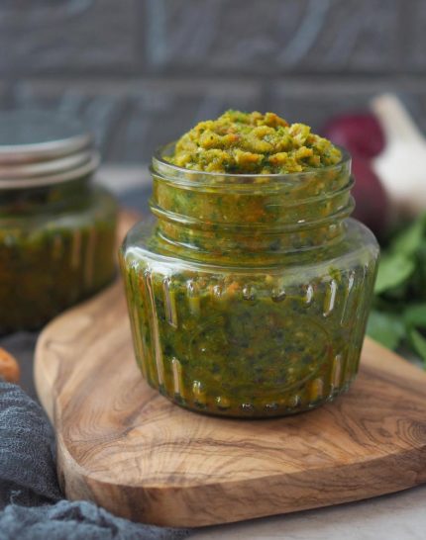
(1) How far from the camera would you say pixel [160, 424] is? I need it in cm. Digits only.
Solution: 44.0
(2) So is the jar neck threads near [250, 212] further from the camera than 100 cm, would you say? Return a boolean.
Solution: false
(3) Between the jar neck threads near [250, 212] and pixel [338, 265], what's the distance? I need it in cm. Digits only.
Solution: 3.8
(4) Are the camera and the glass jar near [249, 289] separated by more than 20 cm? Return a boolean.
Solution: true
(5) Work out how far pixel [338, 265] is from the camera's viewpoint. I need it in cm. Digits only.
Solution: 43.2
